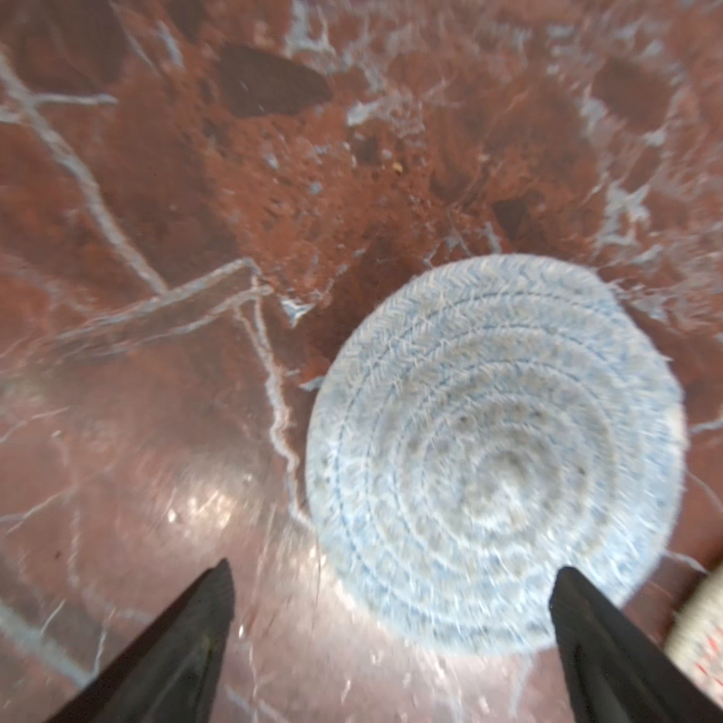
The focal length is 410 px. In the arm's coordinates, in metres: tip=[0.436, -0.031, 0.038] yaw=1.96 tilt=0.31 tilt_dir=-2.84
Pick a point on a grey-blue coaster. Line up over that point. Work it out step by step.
Grey-blue coaster: at (494, 457)
Going straight down, the gripper lands at: (385, 540)
Offset right in the picture ≈ 0.029 m
Offset up in the picture ≈ 0.024 m
Picture right, in the arm's axes = (cos(yaw), sin(yaw)) = (cos(1.96), sin(1.96)) = (-0.379, 0.925)
Picture up, in the arm's axes = (-sin(yaw), cos(yaw)) = (-0.925, -0.379)
Move = offset right × picture right + offset up × picture up = 0.029 × (-0.379, 0.925) + 0.024 × (-0.925, -0.379) = (-0.033, 0.018) m
New position = tip + move = (0.436, -0.031) + (-0.033, 0.018) = (0.403, -0.013) m
Distance to move = √((-0.033)² + 0.018²) = 0.038 m
Lined up already (within 0.02 m)? 0.038 ≥ 0.02, so no
